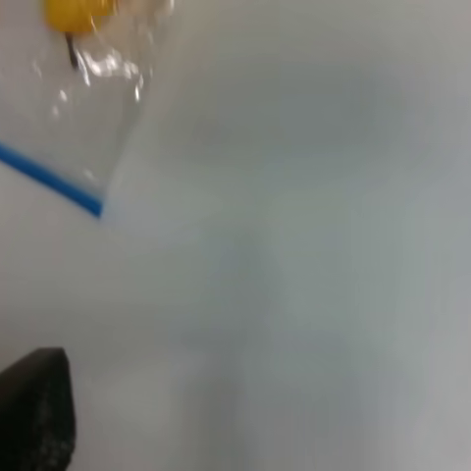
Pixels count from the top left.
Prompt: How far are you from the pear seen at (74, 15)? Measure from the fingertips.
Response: 33.3 centimetres away.

